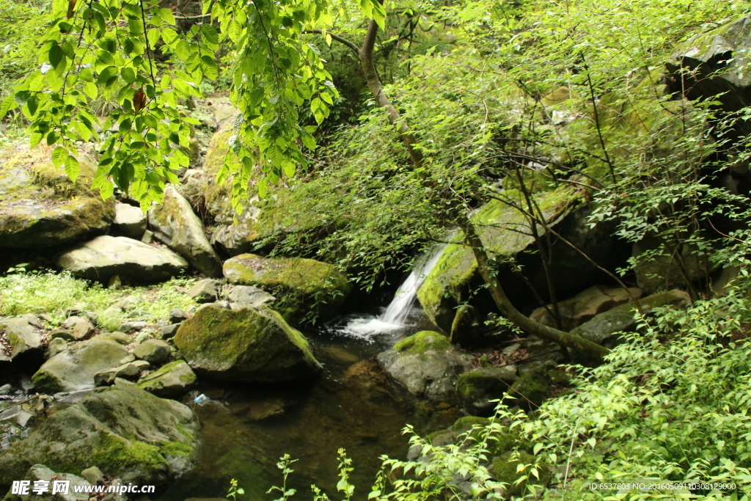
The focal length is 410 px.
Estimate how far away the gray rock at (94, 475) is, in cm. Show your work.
Edge pixels: (80, 474), (103, 474)
True size ≈ 19.4 cm
Size in the image = 103 - 80 = 23 px
Distance = focal length · true size / size in the image = 410 · 19.4 / 23 = 345.8 cm
